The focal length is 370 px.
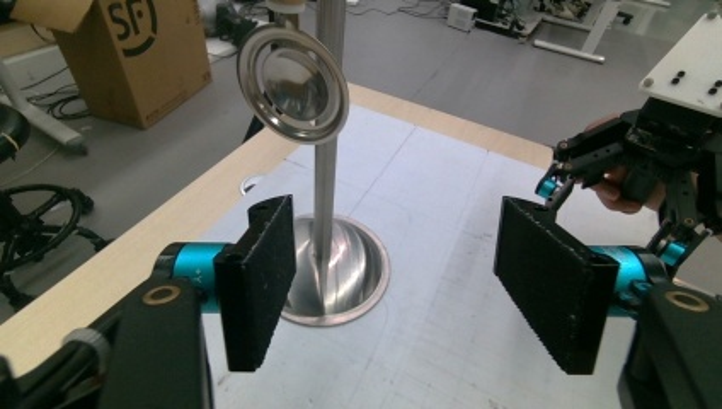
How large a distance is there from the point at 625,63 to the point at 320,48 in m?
3.423

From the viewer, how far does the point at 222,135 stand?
1.589m

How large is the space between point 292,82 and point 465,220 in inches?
13.01

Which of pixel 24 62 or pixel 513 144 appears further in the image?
pixel 24 62

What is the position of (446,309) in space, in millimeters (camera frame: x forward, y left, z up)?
(378, -90, -109)

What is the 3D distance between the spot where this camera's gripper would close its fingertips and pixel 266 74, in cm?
13.5

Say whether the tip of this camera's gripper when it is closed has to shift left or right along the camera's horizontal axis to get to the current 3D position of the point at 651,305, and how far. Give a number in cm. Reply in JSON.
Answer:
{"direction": "right", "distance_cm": 3.8}

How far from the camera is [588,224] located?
49.2 centimetres

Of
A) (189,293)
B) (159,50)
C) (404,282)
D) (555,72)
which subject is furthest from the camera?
(555,72)

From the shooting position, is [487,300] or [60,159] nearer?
[487,300]

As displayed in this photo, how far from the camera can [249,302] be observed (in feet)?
0.237

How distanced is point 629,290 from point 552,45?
131.59 inches

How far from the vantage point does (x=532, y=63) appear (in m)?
2.551

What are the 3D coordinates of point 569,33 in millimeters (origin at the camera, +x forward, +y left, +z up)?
(3126, -1796, 1453)

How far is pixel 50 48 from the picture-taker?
199.7 cm

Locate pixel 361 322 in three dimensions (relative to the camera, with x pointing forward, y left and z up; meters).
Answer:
(0.357, -0.002, -0.116)

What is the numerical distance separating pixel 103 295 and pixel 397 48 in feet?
8.111

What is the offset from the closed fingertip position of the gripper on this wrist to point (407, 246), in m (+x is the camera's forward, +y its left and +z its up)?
(0.320, -0.046, -0.044)

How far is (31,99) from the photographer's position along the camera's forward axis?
1.631m

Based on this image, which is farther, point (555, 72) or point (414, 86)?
point (555, 72)

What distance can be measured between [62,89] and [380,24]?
6.752 feet

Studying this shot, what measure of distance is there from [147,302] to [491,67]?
2.691 metres

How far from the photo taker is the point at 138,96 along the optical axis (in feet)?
4.856

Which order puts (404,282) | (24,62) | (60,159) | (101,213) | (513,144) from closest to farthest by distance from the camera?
(404,282) < (513,144) < (101,213) < (60,159) < (24,62)

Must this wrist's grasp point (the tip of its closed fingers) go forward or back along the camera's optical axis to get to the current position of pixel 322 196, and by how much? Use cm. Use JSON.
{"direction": "forward", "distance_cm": 21.4}

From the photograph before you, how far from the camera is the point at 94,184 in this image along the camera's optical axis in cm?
130.0

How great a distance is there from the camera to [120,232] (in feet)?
3.804
